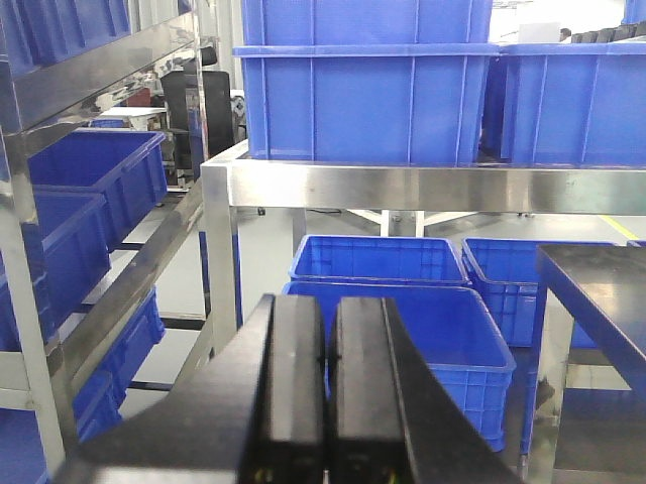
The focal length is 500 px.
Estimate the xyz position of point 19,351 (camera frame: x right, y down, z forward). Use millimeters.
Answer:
(-454, 204, 773)

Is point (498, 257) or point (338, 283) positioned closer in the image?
point (338, 283)

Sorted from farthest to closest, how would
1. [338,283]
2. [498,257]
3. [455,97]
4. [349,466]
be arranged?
1. [498,257]
2. [338,283]
3. [455,97]
4. [349,466]

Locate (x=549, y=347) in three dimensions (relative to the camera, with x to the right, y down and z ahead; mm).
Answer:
(302, 165, 648)

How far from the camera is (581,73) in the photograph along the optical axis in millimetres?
659

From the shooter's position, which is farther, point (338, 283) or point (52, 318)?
point (338, 283)

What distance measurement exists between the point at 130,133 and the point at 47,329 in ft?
2.332

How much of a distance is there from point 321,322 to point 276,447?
0.037m

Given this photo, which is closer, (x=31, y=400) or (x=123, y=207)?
(x=31, y=400)

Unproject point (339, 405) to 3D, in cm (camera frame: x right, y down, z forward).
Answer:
(0.4, 2.9, 7.7)

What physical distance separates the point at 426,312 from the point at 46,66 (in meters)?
0.842

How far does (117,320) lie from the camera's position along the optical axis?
0.917 metres

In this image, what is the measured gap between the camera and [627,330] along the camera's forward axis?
1.508ft

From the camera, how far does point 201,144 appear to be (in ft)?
4.210

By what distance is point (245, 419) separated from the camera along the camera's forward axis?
0.223 feet

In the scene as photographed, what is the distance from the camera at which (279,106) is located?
69.4cm

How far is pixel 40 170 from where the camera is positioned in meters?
1.419

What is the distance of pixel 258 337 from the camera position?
9.5cm

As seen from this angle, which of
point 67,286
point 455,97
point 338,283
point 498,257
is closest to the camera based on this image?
point 455,97

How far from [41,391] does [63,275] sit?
20.5 centimetres

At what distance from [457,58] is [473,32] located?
0.035 metres

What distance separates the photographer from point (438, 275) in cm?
143.4

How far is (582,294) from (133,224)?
0.941m
